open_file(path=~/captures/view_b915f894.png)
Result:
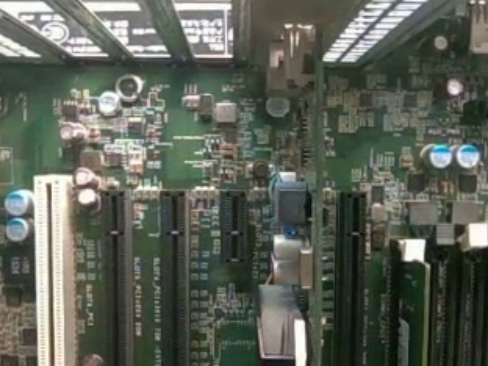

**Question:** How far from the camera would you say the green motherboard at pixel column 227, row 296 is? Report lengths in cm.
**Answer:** 21.9 cm

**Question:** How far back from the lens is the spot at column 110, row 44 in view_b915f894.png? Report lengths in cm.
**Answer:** 19.1 cm

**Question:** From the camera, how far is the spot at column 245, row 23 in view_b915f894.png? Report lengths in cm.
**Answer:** 15.2 cm

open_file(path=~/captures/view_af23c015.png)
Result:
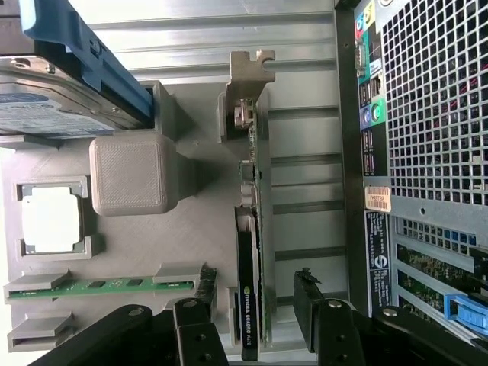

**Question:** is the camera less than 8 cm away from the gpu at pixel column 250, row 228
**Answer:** no

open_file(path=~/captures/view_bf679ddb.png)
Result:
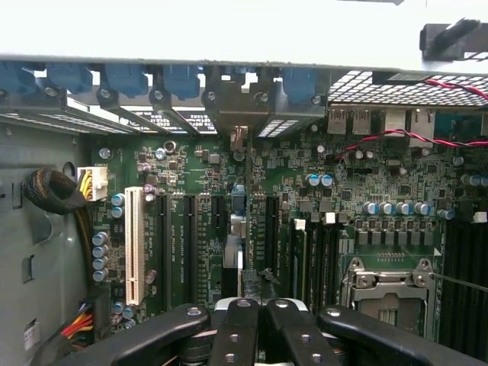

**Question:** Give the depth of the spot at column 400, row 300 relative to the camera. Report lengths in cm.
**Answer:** 23.6 cm

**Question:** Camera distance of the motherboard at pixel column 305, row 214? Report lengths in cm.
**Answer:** 23.1 cm

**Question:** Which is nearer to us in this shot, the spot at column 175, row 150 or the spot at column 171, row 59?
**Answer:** the spot at column 171, row 59

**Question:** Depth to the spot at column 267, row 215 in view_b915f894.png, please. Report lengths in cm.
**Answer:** 21.8 cm

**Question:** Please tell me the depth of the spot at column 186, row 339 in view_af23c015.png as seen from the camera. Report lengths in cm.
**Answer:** 8.0 cm

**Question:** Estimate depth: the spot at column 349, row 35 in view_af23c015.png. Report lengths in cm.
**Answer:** 23.4 cm

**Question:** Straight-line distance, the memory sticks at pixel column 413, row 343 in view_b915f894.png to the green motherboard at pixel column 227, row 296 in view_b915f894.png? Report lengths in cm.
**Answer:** 6.6 cm

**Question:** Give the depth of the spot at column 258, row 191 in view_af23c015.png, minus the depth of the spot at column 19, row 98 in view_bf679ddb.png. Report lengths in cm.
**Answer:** 5.5 cm

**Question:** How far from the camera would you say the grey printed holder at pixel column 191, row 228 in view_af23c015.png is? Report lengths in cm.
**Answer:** 24.8 cm

